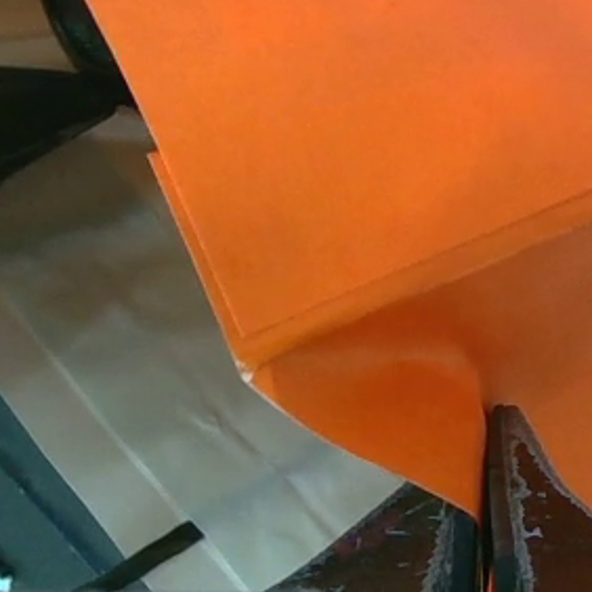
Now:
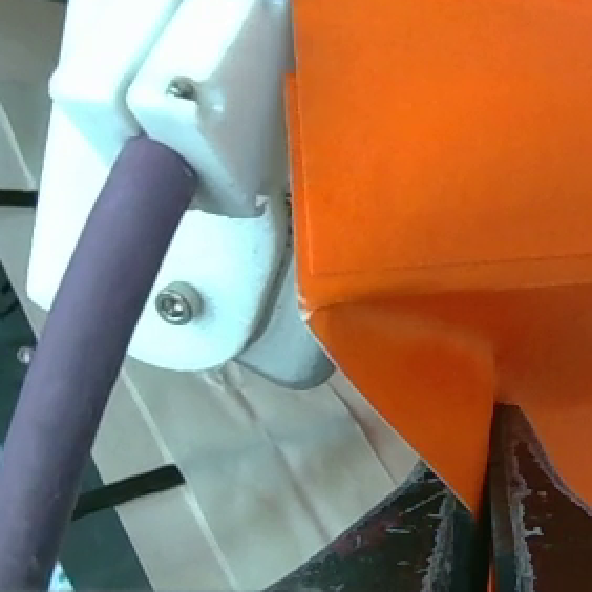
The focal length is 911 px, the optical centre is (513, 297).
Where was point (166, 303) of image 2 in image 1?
moved
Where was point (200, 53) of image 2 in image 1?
moved
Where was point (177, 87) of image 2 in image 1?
moved
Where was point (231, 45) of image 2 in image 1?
moved
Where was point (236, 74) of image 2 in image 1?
moved
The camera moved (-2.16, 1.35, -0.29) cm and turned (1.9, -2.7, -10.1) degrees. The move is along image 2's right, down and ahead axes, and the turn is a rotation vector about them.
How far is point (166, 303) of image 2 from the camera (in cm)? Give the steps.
Same point in image 1: it moved, so can't triangulate
Estimated depth ≈ 11.7 cm
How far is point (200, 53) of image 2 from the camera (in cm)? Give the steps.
Same point in image 1: it moved, so can't triangulate
Estimated depth ≈ 8.5 cm
